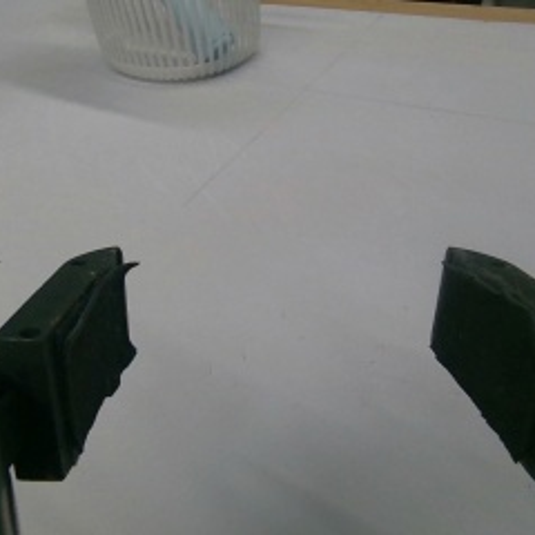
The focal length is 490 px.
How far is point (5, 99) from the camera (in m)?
0.35
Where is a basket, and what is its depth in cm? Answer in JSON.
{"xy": [174, 36], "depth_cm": 31.3}
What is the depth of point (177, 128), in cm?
29.3
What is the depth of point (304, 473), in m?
0.14
